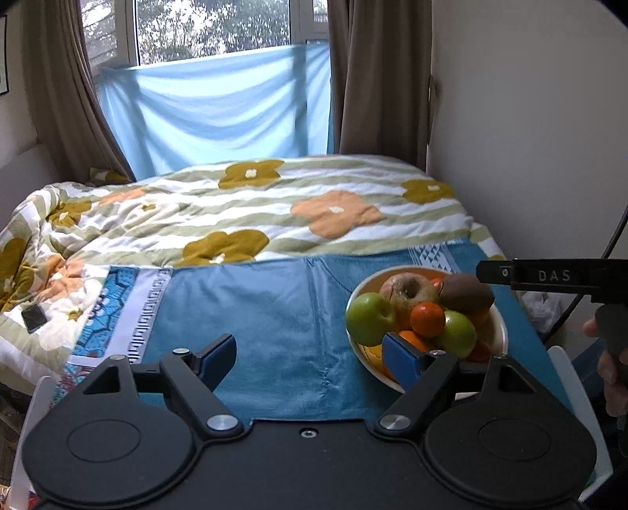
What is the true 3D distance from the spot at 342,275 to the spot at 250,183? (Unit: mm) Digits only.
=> 849
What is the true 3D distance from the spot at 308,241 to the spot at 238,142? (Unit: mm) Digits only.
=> 1009
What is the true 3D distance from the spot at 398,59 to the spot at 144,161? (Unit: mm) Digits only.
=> 1529
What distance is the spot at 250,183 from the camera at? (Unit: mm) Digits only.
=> 1140
